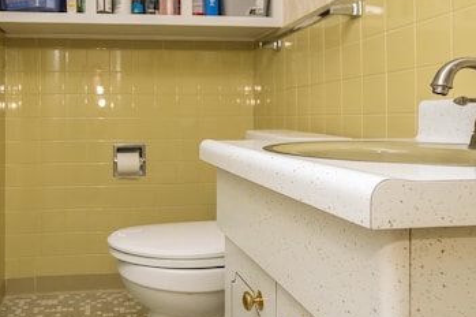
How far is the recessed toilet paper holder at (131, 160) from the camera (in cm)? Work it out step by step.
Opposite edges: (129, 143), (129, 177)
True size ≈ 15.3 cm
Size in the image = 177 - 143 = 34 px
Focal length ≈ 520 px
Distance = focal length × true size / size in the image = 520 × 15.3 / 34 = 234.0 cm
